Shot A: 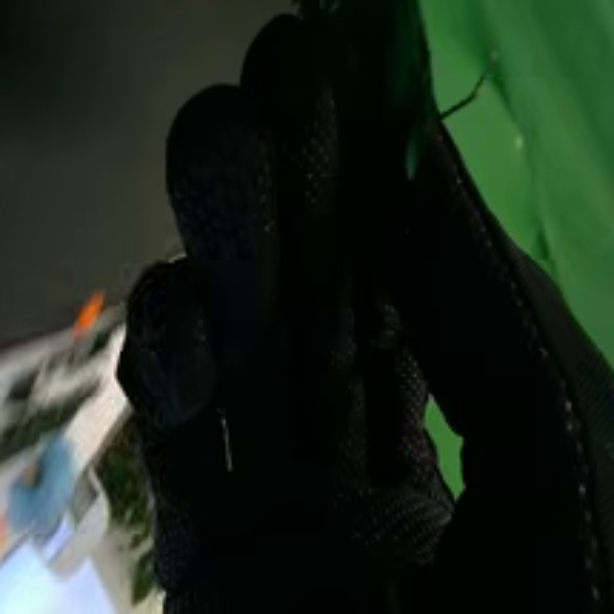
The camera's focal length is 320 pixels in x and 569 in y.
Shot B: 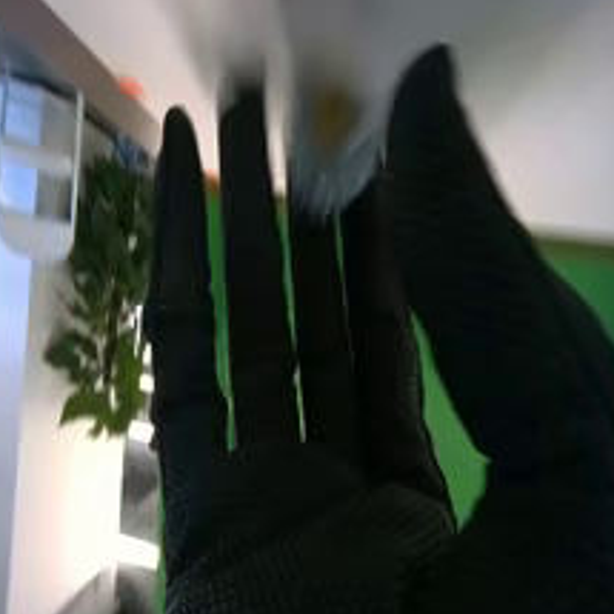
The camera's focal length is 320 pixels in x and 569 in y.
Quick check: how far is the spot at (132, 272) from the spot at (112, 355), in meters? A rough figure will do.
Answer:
about 0.50 meters
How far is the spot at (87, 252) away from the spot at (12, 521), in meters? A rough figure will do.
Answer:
about 1.27 meters
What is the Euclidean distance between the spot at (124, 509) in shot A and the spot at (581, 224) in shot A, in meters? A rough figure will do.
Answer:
about 3.56 meters
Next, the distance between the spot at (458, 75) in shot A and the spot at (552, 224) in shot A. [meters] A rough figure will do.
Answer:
about 0.47 meters
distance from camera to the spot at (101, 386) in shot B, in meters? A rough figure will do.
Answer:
about 2.90 meters
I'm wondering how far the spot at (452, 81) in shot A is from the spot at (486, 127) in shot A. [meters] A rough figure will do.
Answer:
about 0.16 meters
